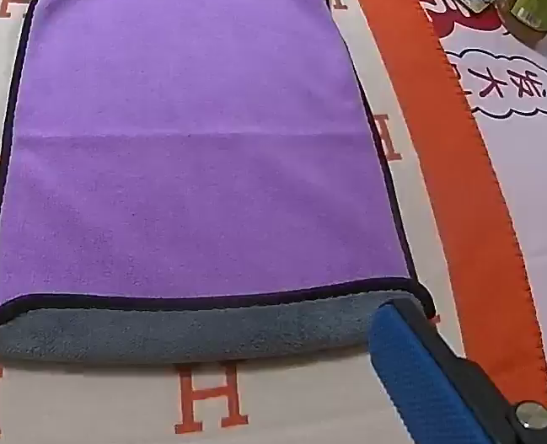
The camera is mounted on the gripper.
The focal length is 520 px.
(1) What is the depth value of point (473, 232)?
Solution: 40.6 cm
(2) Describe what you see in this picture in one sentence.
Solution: A purple cloth with black edging lies on a cream and orange cloth with H letters, its near edge turned up to show a grey underside, with a blue and black gripper finger at the lower right.
(3) Depth reading at point (525, 8)?
Solution: 50.6 cm
(4) What distance separates point (92, 419) from the camera?
Solution: 28.4 cm
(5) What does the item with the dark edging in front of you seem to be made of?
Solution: Soft, plush fabric
(6) I need to know if the purple towel at pixel (185, 141) is closer than 30 cm to the camera. Yes or no?
Solution: no
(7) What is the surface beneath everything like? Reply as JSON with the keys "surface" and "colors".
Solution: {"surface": "patterned cloth or mat", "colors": ["cream", "orange"]}
